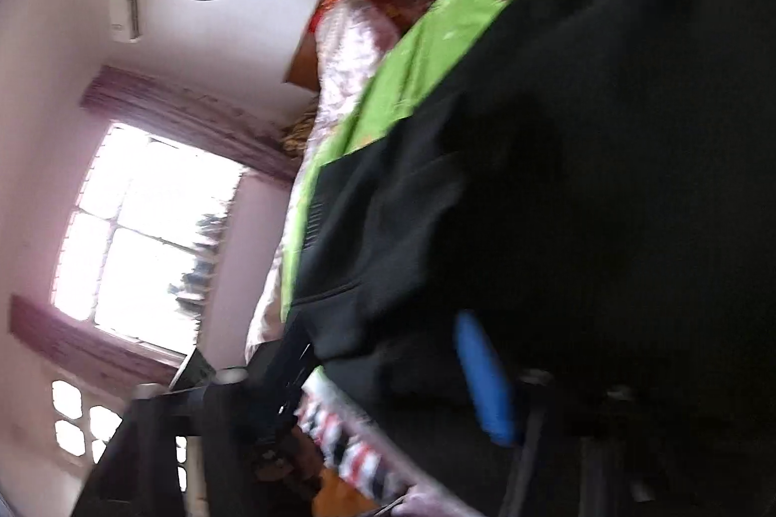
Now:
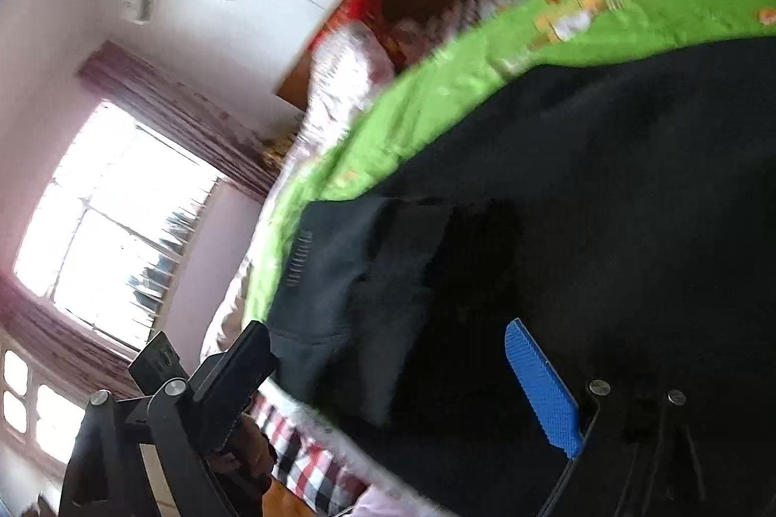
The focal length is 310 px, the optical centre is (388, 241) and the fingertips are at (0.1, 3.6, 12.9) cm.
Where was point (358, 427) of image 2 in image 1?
[392, 412]
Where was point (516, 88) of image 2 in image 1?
[523, 2]
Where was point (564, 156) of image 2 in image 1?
[594, 58]
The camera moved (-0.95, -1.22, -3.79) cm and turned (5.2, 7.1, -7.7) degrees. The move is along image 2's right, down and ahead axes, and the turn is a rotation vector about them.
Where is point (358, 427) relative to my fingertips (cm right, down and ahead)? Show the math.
Match in image 1: (392, 412)
Lens distortion: too large to triangulate
Depth ≈ 19.1 cm
Right of the camera ≈ -2.2 cm
Down from the camera ≈ 13.3 cm
From the fingertips = (right, down, depth) − fingertips = (-2.2, 13.3, 19.1) − (0.1, 3.6, 12.9) = (-2.3, 9.7, 6.2) cm
Would closing now pinch that exact spot? no
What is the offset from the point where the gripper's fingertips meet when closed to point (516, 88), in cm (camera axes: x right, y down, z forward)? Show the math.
Match in image 1: (523, 2)
Lens distortion: too large to triangulate
Depth ≈ 20.6 cm
Right of the camera ≈ 10.0 cm
Down from the camera ≈ -12.0 cm
From the fingertips = (right, down, depth) − fingertips = (10.0, -12.0, 20.6) − (0.1, 3.6, 12.9) = (9.9, -15.6, 7.7) cm
Would closing now pinch that exact spot? no
